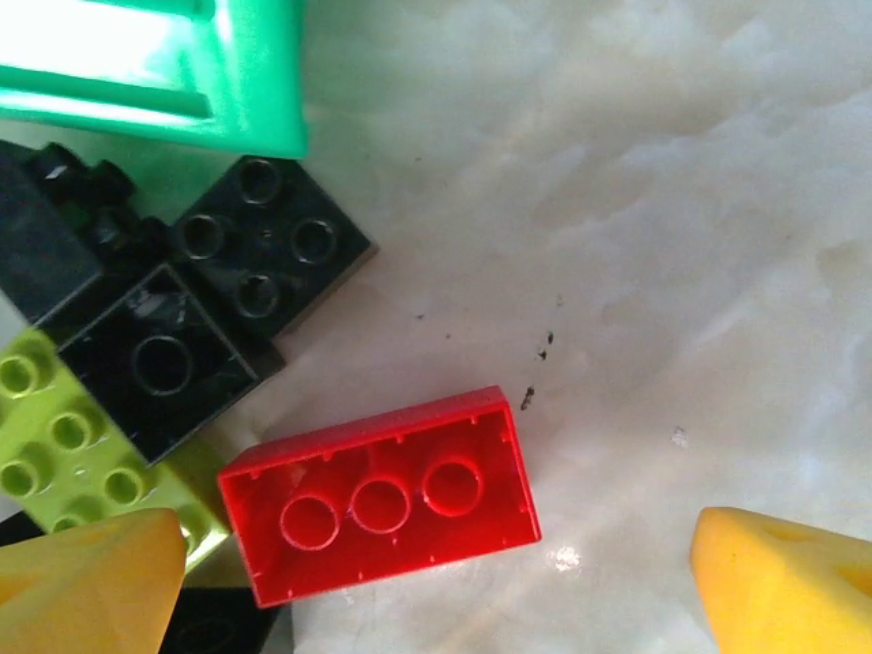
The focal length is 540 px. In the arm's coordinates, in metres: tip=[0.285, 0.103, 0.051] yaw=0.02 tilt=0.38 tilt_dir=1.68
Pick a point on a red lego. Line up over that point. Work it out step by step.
Red lego: at (382, 493)
Spot straight below the gripper: (442, 488)
Offset right in the picture ≈ -0.014 m
Offset up in the picture ≈ -0.004 m
Picture right, in the arm's axes = (cos(yaw), sin(yaw)) = (cos(0.02), sin(0.02)) = (1.000, 0.020)
Picture up, in the arm's axes = (-sin(yaw), cos(yaw)) = (-0.020, 1.000)
Move = offset right × picture right + offset up × picture up = -0.014 × (1.000, 0.020) + (-0.004) × (-0.020, 1.000) = (-0.014, -0.004) m
New position = tip + move = (0.285, 0.103) + (-0.014, -0.004) = (0.271, 0.099) m
Distance to move = √((-0.014)² + (-0.004)²) = 0.015 m
Already lined up (within 0.02 m)? 0.015 < 0.02, so yes
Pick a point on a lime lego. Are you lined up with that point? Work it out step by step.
Lime lego: at (68, 450)
Spot straight below the gripper: (442, 488)
Offset right in the picture ≈ -0.079 m
Offset up in the picture ≈ 0.009 m
Picture right, in the arm's axes = (cos(yaw), sin(yaw)) = (cos(0.02), sin(0.02)) = (1.000, 0.020)
Picture up, in the arm's axes = (-sin(yaw), cos(yaw)) = (-0.020, 1.000)
Move = offset right × picture right + offset up × picture up = -0.079 × (1.000, 0.020) + 0.009 × (-0.020, 1.000) = (-0.079, 0.007) m
New position = tip + move = (0.285, 0.103) + (-0.079, 0.007) = (0.206, 0.110) m
Distance to move = √((-0.079)² + 0.007²) = 0.079 m
Lined up (within 0.02 m)? 0.079 ≥ 0.02, so no
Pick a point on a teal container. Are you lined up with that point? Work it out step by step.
Teal container: at (205, 68)
Spot straight below the gripper: (442, 488)
Offset right in the picture ≈ -0.039 m
Offset up in the picture ≈ 0.079 m
Picture right, in the arm's axes = (cos(yaw), sin(yaw)) = (cos(0.02), sin(0.02)) = (1.000, 0.020)
Picture up, in the arm's axes = (-sin(yaw), cos(yaw)) = (-0.020, 1.000)
Move = offset right × picture right + offset up × picture up = -0.039 × (1.000, 0.020) + 0.079 × (-0.020, 1.000) = (-0.041, 0.078) m
New position = tip + move = (0.285, 0.103) + (-0.041, 0.078) = (0.244, 0.181) m
Distance to move = √((-0.041)² + 0.078²) = 0.088 m
Lined up (within 0.02 m)? 0.088 ≥ 0.02, so no
